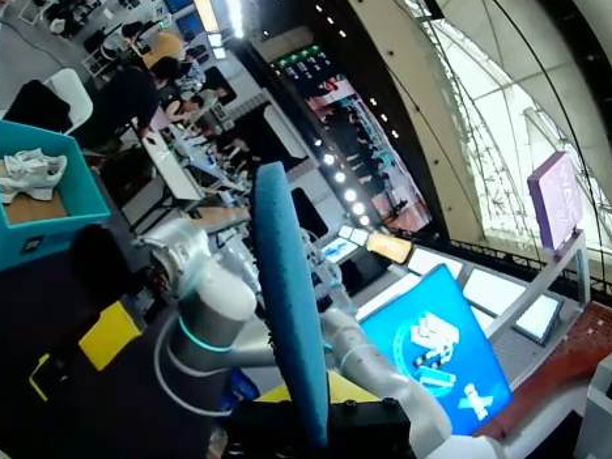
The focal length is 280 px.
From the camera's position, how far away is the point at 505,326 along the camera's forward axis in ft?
4.998

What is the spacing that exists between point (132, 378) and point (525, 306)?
2.319 m

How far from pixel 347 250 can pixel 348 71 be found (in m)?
4.802

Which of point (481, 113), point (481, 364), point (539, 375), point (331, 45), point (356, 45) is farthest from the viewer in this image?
point (331, 45)

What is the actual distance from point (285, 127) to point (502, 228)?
5722 mm

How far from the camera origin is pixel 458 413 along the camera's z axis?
1.151m

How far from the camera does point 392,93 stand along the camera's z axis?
5576 mm

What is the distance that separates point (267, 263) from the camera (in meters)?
0.061

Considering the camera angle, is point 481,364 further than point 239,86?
No

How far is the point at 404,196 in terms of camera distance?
658.4cm

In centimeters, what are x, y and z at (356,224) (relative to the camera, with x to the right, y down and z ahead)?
(124.6, -14.0, 681.7)

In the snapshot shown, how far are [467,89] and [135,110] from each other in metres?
5.929

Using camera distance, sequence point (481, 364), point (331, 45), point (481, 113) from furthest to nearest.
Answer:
point (331, 45) → point (481, 113) → point (481, 364)

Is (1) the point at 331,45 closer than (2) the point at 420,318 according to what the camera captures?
No

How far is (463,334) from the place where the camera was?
123.2cm

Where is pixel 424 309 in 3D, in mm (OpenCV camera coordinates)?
(606, 398, 1281)

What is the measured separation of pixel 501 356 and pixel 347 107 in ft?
21.218

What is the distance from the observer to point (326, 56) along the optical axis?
6.471 metres

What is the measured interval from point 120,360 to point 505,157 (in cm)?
630.7

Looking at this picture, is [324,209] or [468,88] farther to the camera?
[324,209]

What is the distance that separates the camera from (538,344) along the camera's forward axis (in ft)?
5.901

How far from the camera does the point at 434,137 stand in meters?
5.472

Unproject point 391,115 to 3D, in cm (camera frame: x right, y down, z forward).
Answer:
(199.8, -280.3, 607.3)
